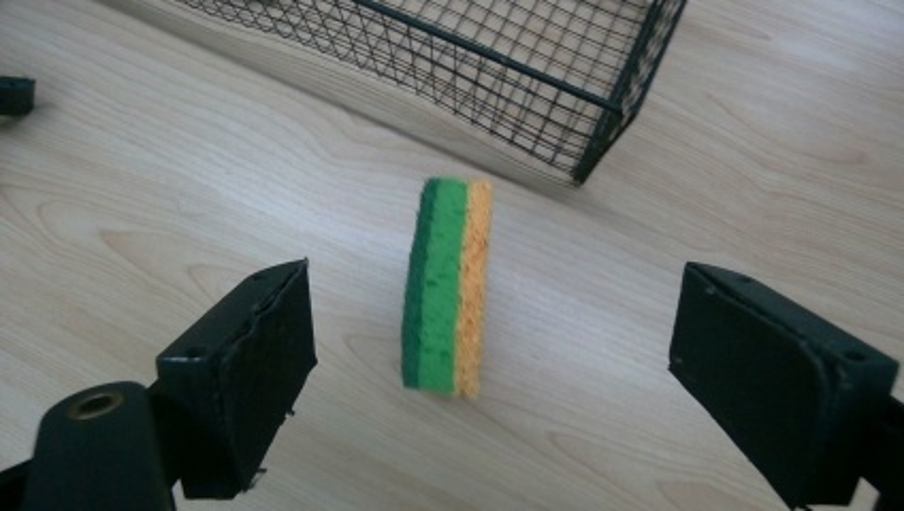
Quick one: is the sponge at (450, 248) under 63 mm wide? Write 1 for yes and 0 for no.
1
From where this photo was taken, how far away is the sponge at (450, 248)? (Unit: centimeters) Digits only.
15.8
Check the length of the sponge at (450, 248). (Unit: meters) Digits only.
0.075
